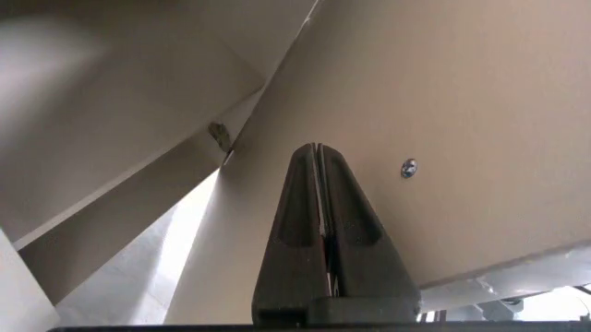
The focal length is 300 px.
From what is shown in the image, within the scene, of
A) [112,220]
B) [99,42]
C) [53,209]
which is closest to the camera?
[53,209]

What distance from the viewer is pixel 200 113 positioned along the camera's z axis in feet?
1.254

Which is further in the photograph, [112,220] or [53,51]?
[112,220]

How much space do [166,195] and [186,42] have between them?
296 millimetres

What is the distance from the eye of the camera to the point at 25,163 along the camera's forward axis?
0.849 ft

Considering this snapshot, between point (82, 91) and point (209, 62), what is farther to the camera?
point (209, 62)

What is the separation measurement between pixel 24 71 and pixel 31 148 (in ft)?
0.284

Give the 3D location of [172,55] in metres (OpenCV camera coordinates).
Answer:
(-0.161, -0.152, 0.400)

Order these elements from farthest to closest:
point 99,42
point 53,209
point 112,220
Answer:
point 112,220, point 99,42, point 53,209

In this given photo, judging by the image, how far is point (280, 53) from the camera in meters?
0.445

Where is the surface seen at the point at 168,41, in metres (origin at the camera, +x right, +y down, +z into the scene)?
(-0.169, -0.175, 0.408)

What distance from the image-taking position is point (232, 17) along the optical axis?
436mm

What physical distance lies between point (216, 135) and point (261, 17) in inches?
10.17

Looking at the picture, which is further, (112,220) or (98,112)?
(112,220)

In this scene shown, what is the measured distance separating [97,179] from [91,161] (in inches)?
0.74

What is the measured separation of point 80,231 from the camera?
19.07 inches

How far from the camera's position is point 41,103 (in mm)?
287

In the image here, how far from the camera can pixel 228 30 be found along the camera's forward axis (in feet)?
1.481

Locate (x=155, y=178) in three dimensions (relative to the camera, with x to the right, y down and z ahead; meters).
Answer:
(-0.268, 0.017, 0.586)

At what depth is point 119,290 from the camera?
595 mm

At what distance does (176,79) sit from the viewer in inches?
15.18

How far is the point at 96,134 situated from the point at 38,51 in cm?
10.8

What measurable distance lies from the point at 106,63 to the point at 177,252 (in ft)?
1.522
